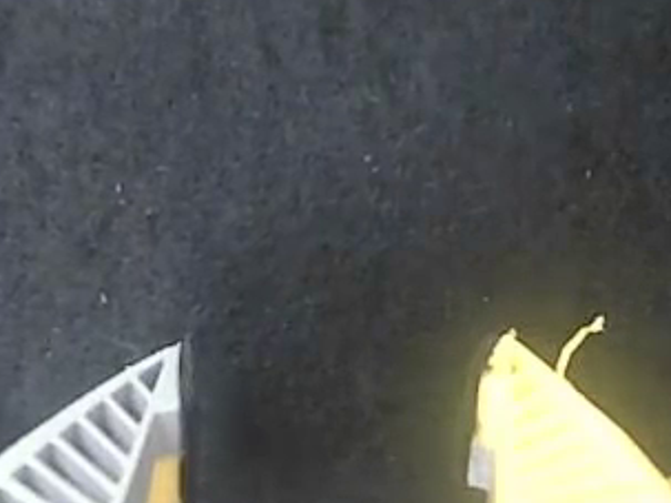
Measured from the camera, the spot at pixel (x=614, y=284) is 14.0 cm away.
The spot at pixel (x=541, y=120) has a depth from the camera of 13.8 cm.
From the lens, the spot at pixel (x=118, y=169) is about 13.3 cm away.
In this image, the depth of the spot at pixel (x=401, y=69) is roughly 13.5 cm.
